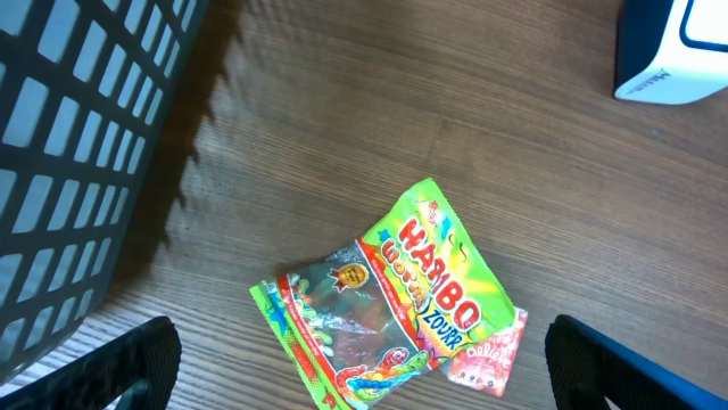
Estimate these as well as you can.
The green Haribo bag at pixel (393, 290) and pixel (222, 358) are 15 cm apart.
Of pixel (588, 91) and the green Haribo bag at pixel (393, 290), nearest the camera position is the green Haribo bag at pixel (393, 290).
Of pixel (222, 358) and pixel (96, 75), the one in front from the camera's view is pixel (96, 75).
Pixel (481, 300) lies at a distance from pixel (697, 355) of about 25 cm.
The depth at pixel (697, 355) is 36 cm.
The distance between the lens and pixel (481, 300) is 30 cm.
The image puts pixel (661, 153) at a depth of 36 cm.
